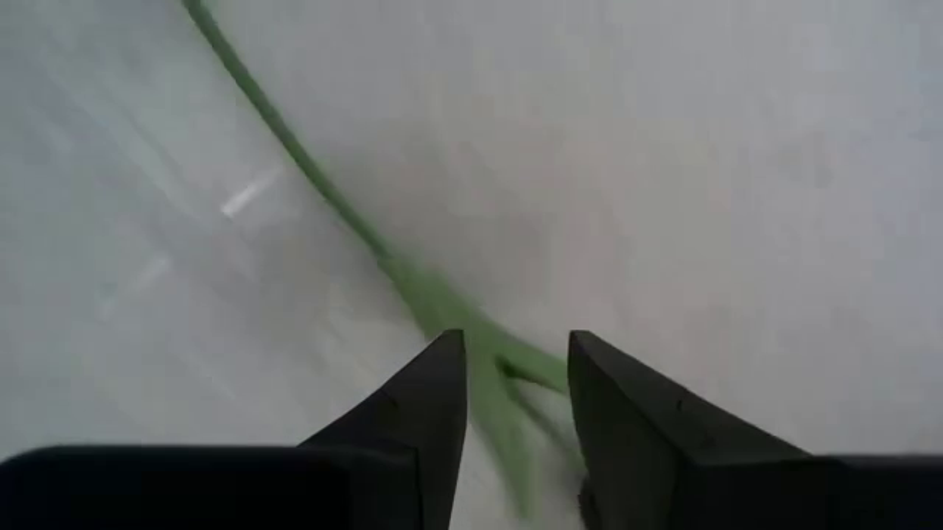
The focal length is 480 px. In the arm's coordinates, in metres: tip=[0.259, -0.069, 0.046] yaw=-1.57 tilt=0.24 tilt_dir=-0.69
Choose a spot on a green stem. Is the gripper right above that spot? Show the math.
Green stem: pixel (317, 183)
Going straight down, the gripper lands at: (480, 292)
Error right in the image ≈ -0.052 m
Error up in the image ≈ 0.037 m
Image right, in the arm's axes = (cos(yaw), sin(yaw)) = (cos(-1.57), sin(-1.57)) = (0.001, -1.000)
Image up, in the arm's axes = (-sin(yaw), cos(yaw)) = (1.000, 0.001)
Move = error right × image right + error up × image up = -0.052 × (0.001, -1.000) + 0.037 × (1.000, 0.001) = (0.037, 0.052) m
New position = tip + move = (0.259, -0.069) + (0.037, 0.052) = (0.296, -0.017) m
Distance to move = √(0.037² + 0.052²) = 0.064 m
Lined up (within 0.02 m)? 0.064 ≥ 0.02, so no
